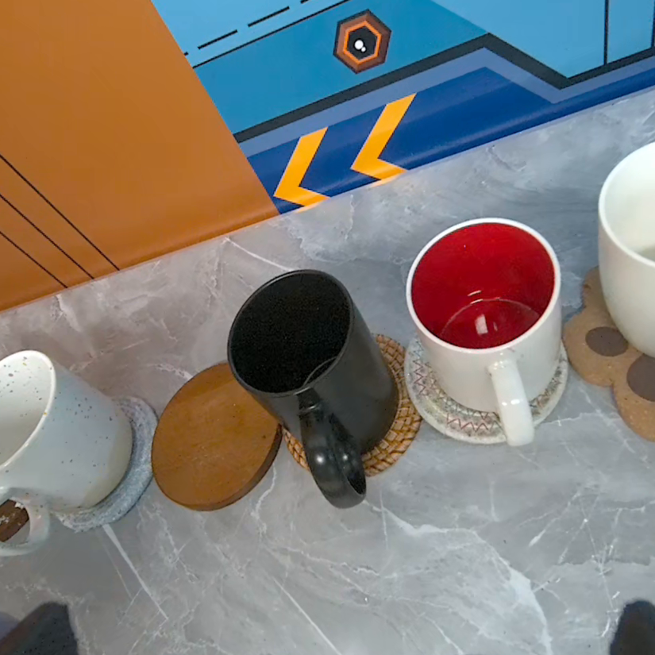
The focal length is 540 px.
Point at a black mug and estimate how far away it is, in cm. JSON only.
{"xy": [302, 351], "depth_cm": 37.5}
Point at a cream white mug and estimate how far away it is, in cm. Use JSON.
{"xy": [38, 437], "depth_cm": 34.3}
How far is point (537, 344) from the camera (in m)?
0.283
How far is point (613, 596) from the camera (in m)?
0.277
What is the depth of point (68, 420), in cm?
36.2
